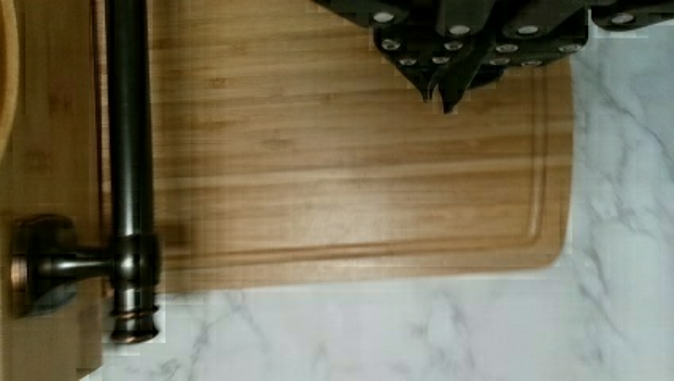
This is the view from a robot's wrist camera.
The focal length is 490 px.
[request] How much extra depth does the point at <573, 319> have over the point at <2, 305>, in centimeters?
[reply] 9.4
[request] How much extra depth does the point at <472, 148> have over the point at <148, 111>, in centimeters?
[reply] 5.1
[request] Judging from the image, how far is the point at <135, 353> from the point at <310, 138>, in centimeters?
[reply] 19.7
[request] how far away is the point at <2, 305> from the point at <148, 111>
Measure in centimeters.
[reply] 12.0
[request] Determine the distance from the point at <631, 292> to the point at <573, 319>. Measure in centimeters.
[reply] 4.2
[request] How far from the camera would you say the point at <631, 292> is, in centimeters?
[reply] 32.7
[request] Work out how far the point at <135, 353> is from the camera's viewpoint. Measure in centimeters.
[reply] 35.0
[request] Is the point at <310, 138> in excess of 24cm from the lens?
[reply] yes
